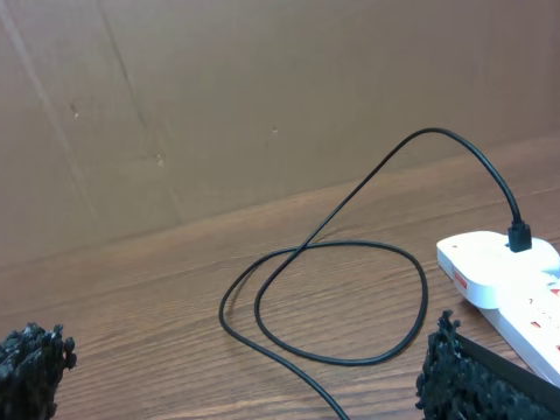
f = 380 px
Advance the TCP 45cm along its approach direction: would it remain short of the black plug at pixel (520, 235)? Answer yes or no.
no
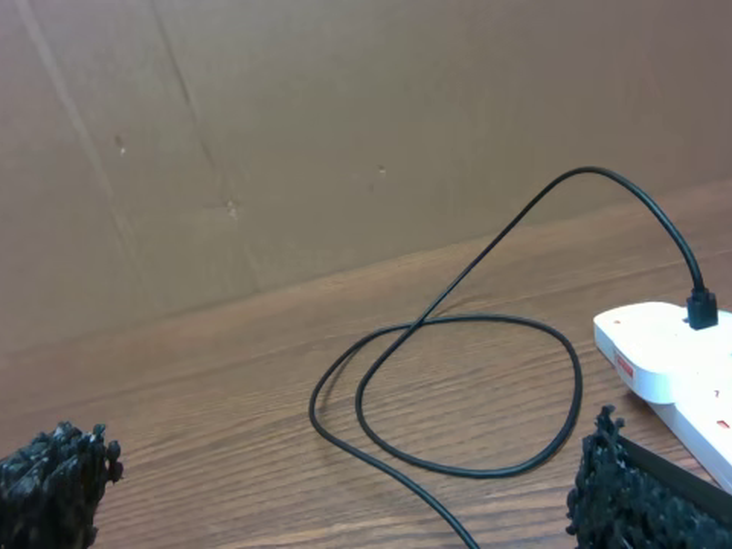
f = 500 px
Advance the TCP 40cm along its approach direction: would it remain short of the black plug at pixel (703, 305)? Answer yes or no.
no
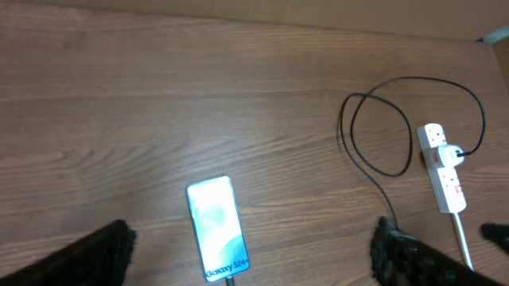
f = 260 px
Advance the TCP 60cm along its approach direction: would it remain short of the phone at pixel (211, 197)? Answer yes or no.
no
